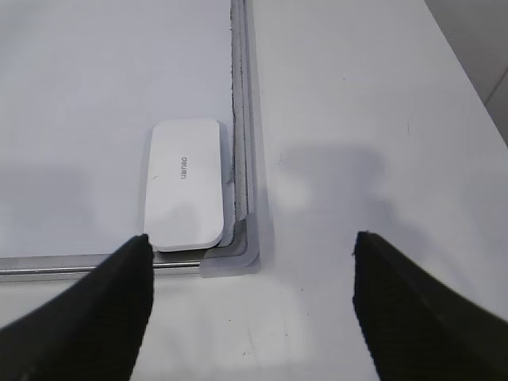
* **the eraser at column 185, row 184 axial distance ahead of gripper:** 0.196 metres
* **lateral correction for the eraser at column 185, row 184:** Left
